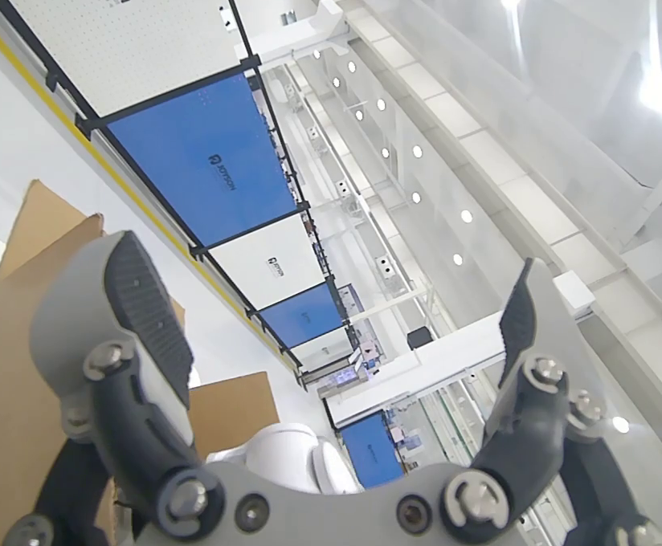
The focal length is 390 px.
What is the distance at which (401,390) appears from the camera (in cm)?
557.0

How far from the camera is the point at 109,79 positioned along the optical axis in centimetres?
208.2

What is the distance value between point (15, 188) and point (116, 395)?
194.9 cm

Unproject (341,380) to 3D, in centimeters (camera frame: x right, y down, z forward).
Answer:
(17.4, 163.4, 599.4)

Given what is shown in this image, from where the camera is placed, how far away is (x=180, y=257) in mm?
3084

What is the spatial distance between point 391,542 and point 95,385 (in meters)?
0.061

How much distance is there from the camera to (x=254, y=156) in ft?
9.311

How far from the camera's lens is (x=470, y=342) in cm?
548.0

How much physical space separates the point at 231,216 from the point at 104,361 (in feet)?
10.865

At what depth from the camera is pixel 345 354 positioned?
584.7 cm

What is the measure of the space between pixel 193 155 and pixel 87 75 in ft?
2.577

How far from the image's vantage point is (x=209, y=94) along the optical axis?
7.651 ft

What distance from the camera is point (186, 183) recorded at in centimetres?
283.5

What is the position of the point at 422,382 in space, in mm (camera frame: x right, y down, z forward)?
(1289, 1542, 5514)

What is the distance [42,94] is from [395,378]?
16.777 ft

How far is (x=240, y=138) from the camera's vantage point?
2.668m

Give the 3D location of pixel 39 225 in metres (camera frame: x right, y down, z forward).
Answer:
(-0.263, -0.043, 0.337)
